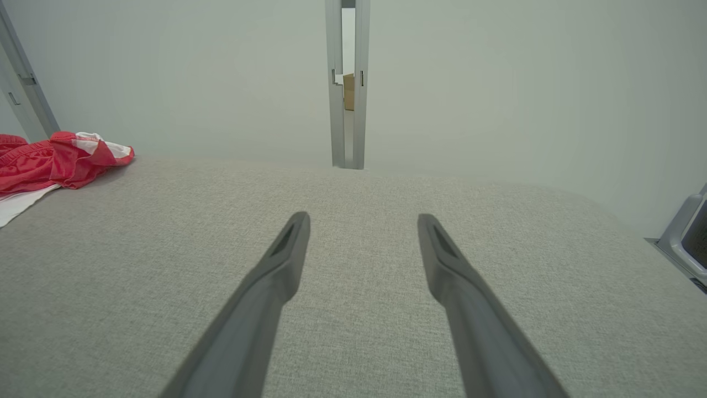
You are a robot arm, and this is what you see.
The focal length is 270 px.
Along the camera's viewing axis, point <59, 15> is 702 mm out.
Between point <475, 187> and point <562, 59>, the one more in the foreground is point <475, 187>.
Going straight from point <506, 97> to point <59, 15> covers 1232 mm.
